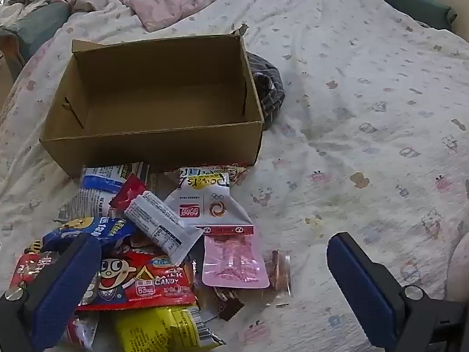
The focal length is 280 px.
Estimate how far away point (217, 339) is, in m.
0.177
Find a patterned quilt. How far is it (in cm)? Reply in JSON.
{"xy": [382, 128], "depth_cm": 36.1}
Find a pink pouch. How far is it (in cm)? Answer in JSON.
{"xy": [234, 262], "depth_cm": 24.3}
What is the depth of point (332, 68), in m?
0.526
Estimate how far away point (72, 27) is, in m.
0.632
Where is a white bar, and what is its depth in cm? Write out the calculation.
Pixel: (162, 222)
Edges: (151, 239), (173, 210)
Apparent size = √((173 - 151)² + (239 - 210)²) = 36 px
True size ≈ 3.6 cm
Depth = focal length × true size / apparent size = 280 × 3.6 / 36 = 28.0 cm
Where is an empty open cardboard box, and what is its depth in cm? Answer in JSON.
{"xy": [154, 146], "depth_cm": 32.7}
